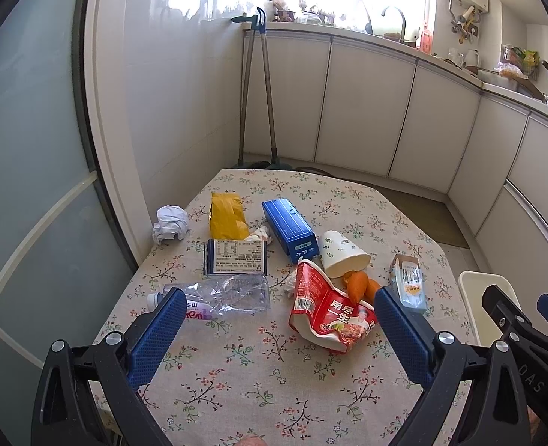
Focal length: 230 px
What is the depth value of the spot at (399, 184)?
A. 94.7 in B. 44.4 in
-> B
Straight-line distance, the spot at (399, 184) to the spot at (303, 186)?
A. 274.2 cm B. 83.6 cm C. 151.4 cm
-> B
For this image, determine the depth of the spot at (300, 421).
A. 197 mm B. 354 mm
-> A
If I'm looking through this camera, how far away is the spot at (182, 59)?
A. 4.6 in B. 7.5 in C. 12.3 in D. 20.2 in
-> D
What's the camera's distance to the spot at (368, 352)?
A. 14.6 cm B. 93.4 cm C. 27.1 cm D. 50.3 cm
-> C
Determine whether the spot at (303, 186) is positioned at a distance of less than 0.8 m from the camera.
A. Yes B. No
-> A
